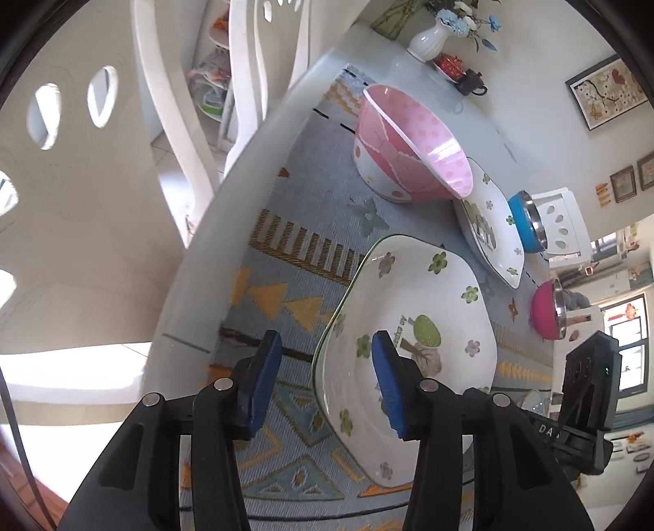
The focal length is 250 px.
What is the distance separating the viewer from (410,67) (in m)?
0.447

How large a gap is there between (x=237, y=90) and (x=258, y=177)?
31.9cm

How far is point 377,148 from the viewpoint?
0.575 feet

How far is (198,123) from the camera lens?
24.5 cm

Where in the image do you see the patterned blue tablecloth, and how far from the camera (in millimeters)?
(310,228), 183 millimeters

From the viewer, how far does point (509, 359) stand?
279mm

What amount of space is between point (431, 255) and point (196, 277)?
7.08 inches

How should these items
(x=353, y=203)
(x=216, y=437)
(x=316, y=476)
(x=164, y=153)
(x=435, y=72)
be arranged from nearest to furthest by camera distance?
(x=216, y=437) < (x=316, y=476) < (x=353, y=203) < (x=435, y=72) < (x=164, y=153)

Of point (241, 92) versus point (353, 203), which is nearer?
point (353, 203)

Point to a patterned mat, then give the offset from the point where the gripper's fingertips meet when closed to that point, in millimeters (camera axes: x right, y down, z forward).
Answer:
[310,261], offset (-10, -43, 45)

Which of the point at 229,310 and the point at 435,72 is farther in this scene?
the point at 435,72

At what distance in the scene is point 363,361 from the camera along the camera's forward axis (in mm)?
173

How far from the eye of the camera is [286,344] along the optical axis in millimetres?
153

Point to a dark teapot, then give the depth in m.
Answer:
(471,83), 0.568 m

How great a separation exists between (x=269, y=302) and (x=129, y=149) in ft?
0.689

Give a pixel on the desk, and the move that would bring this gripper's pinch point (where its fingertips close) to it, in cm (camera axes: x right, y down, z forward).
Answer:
[191,269], offset (-8.0, -3.7, 0.7)

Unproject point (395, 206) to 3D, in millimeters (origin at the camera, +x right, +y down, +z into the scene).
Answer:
(70, -66, 234)

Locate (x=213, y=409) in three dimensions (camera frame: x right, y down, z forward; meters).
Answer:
(-0.034, 0.042, 0.064)

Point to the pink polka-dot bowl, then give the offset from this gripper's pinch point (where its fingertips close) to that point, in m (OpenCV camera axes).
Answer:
(408, 143), offset (0.056, -0.120, 0.013)

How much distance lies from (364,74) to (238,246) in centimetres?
35.8

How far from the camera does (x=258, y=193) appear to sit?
6.74 inches

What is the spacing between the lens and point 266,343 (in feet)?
0.331
